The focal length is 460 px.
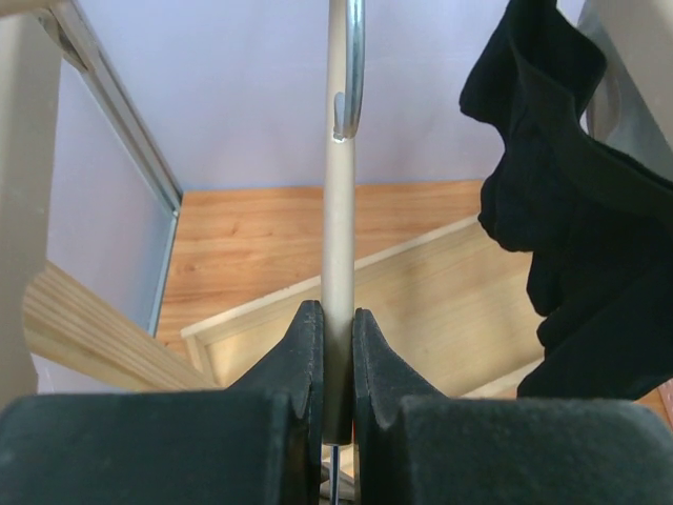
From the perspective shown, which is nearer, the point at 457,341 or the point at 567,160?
the point at 567,160

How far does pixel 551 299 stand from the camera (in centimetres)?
36.3

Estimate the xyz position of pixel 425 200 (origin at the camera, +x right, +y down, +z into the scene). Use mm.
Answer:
(146, -85, 744)

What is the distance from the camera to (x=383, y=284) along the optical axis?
0.663 meters

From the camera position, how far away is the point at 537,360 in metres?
0.552

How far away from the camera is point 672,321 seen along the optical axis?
0.637 ft

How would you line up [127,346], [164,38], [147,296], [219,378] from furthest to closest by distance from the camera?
[147,296]
[219,378]
[164,38]
[127,346]

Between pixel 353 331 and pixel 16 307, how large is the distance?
106mm

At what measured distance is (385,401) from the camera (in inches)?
2.88

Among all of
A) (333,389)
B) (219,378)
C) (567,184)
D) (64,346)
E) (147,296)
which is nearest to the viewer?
(333,389)

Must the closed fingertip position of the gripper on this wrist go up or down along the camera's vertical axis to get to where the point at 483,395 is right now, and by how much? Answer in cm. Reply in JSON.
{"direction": "down", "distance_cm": 14.8}

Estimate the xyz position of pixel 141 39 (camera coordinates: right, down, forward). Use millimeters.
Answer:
(-234, -255, 547)

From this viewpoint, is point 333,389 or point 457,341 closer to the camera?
point 333,389

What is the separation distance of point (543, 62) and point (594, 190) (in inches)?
3.82

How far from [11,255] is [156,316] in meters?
0.558

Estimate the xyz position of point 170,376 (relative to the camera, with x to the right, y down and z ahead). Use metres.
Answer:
(-0.131, 0.098, 0.360)

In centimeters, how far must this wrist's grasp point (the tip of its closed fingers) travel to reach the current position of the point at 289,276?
54.2

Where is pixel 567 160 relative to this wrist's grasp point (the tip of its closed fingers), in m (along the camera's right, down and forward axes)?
(0.116, -0.067, 0.082)

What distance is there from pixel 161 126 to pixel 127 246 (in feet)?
0.593

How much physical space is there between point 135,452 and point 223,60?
0.611 m

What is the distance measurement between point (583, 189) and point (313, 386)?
0.207 meters

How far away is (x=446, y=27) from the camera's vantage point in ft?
1.747

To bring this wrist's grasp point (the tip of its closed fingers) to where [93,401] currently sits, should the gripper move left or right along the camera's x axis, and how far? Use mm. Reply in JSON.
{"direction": "left", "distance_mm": 21}

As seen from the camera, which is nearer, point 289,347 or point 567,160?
point 289,347

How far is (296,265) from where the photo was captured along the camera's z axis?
2.277ft

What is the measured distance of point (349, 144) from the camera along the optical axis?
135mm

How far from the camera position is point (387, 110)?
0.638 meters
